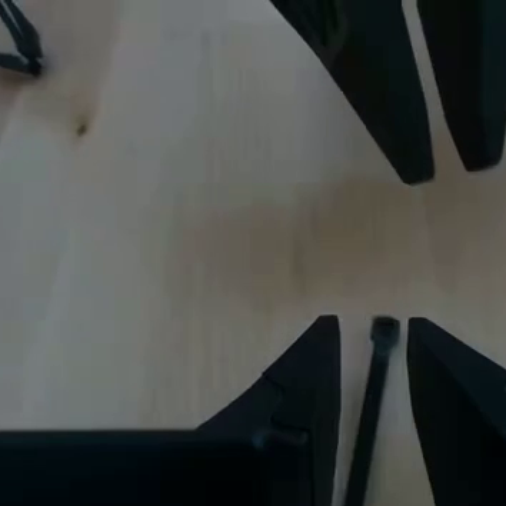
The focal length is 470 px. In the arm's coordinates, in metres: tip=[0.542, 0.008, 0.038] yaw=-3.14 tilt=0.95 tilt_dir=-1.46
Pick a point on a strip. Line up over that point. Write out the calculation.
Strip: pixel (373, 379)
Going straight down, the gripper lands at: (372, 375)
Gap right in the picture ≈ 0.001 m
Gap up in the picture ≈ -0.001 m
Picture right, in the arm's axes = (cos(yaw), sin(yaw)) = (cos(-3.14), sin(-3.14)) = (-1.000, -0.002)
Picture up, in the arm's axes = (-sin(yaw), cos(yaw)) = (0.002, -1.000)
Move = gap right × picture right + gap up × picture up = 0.001 × (-1.000, -0.002) + (-0.001) × (0.002, -1.000) = (-0.001, 0.001) m
Target = tip + move = (0.542, 0.008) + (-0.001, 0.001) = (0.541, 0.009) m
Length of the move = √((-0.001)² + 0.001²) = 0.001 m
Lined up before the move (within 0.02 m)? 0.001 < 0.02, so yes
